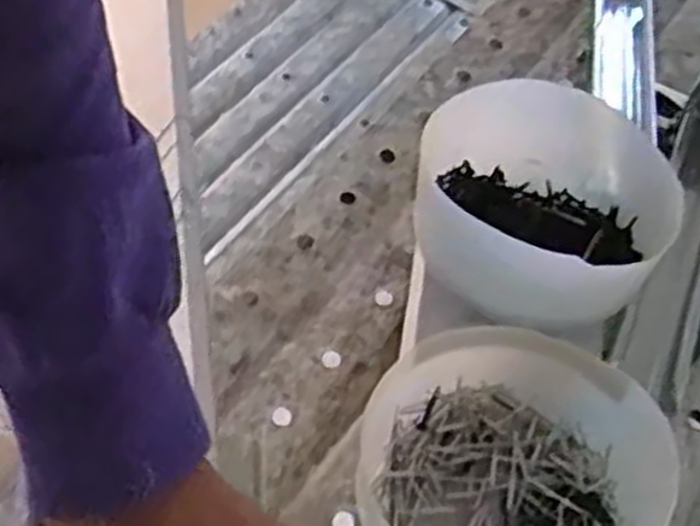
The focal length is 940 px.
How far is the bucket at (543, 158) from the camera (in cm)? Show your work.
Opposite edges: (413, 206), (685, 207)
Physical span ~ 17.2 cm
Span in the image = sqrt((685 - 413)**2 + (207 - 206)**2) = 272 px
Distance = focal length * physical span / span in the image = 940 * 17.2 / 272 = 59.4 cm
